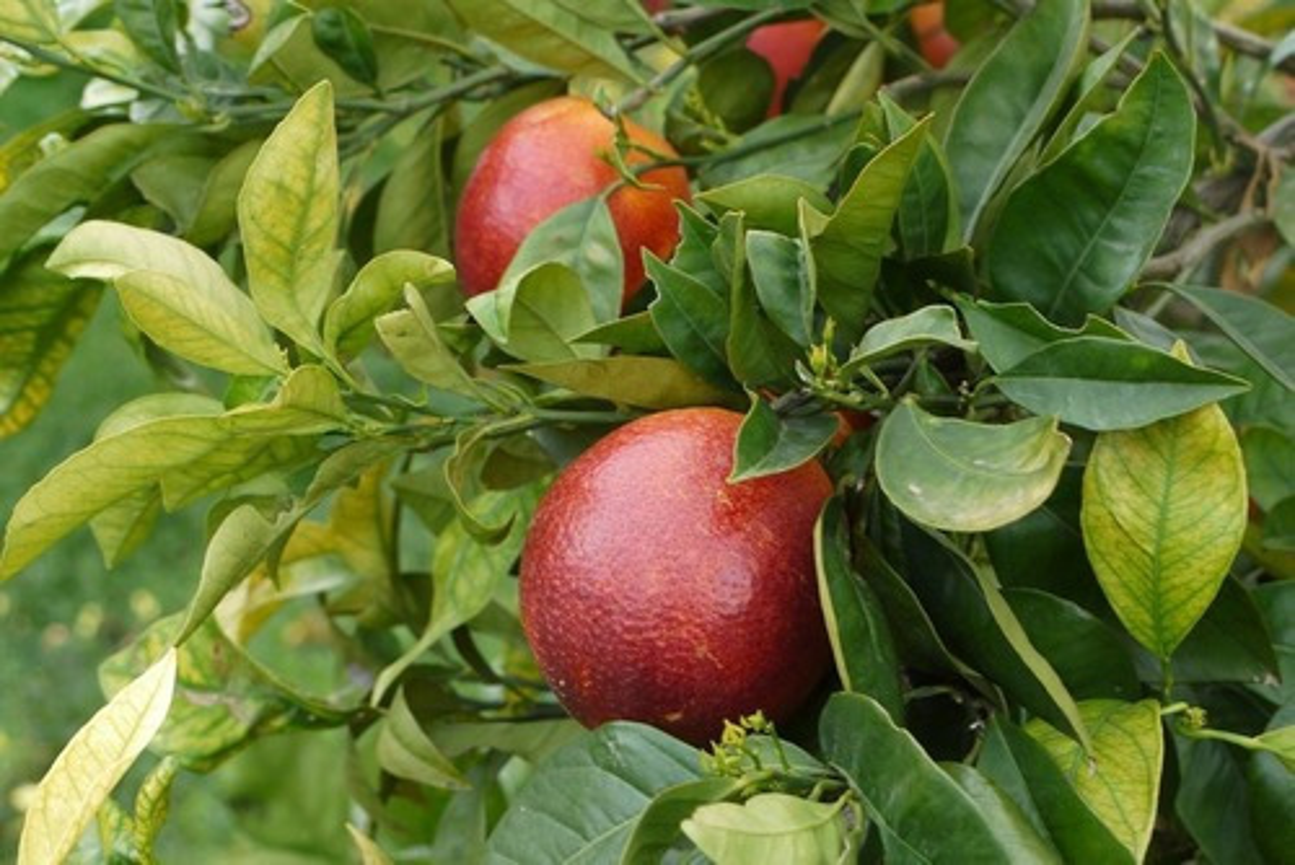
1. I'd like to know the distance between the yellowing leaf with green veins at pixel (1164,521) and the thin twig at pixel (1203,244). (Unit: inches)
8 in
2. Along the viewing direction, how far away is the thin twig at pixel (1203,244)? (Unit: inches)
34 in
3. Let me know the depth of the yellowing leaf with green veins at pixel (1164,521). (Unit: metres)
0.69 m
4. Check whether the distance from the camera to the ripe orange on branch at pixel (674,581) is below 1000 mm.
yes
